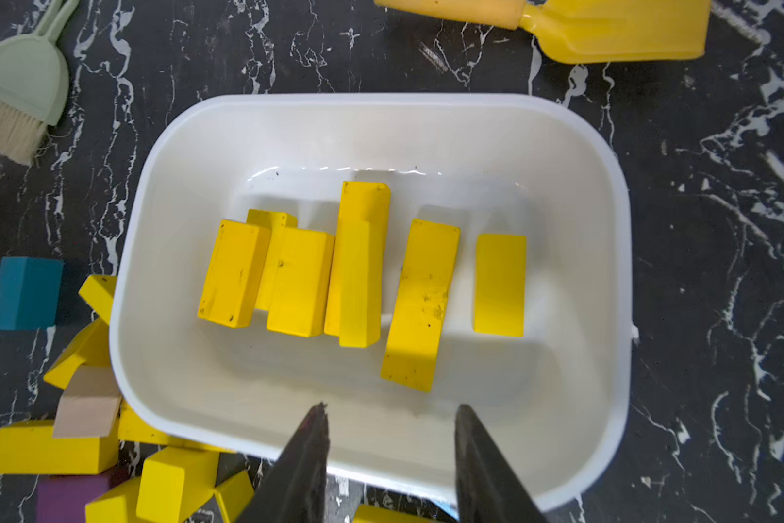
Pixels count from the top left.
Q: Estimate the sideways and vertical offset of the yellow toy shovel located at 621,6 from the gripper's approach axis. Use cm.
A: It's 13.9 cm right and 11.6 cm up in the gripper's frame.
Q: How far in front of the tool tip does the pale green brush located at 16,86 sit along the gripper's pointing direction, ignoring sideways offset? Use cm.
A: It's 25.5 cm.
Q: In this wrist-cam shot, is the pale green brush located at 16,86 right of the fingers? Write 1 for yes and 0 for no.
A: 0
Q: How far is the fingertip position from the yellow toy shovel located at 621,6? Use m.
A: It measures 0.251 m.
